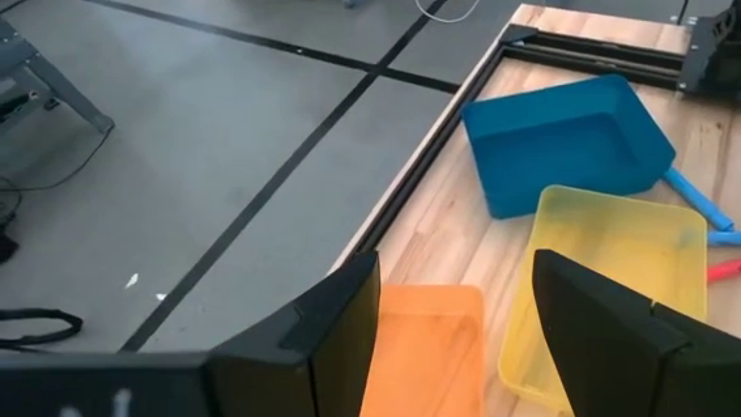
Q: What is the full left/right, up/down, forward/back move of the jaws toward the orange bin at (425, 353)?
A: left: 0.7 centimetres; down: 29.1 centimetres; forward: 31.5 centimetres
